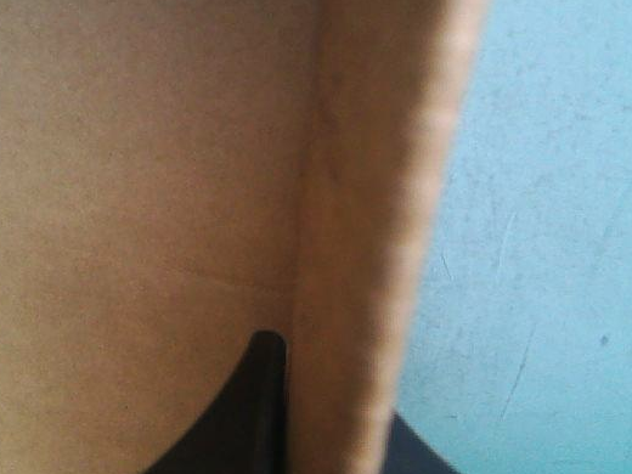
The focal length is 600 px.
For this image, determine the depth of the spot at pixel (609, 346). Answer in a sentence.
From the viewpoint of this photo, the spot at pixel (609, 346) is 23.6 cm away.
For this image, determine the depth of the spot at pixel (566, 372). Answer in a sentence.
From the viewpoint of this photo, the spot at pixel (566, 372) is 23.7 cm away.
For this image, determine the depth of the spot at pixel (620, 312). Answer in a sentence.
From the viewpoint of this photo, the spot at pixel (620, 312) is 23.2 cm away.
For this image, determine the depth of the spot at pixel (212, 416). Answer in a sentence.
From the viewpoint of this photo, the spot at pixel (212, 416) is 8.7 cm away.
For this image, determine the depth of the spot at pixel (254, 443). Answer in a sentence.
From the viewpoint of this photo, the spot at pixel (254, 443) is 8.0 cm away.
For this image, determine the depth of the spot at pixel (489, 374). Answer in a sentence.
From the viewpoint of this photo, the spot at pixel (489, 374) is 23.6 cm away.
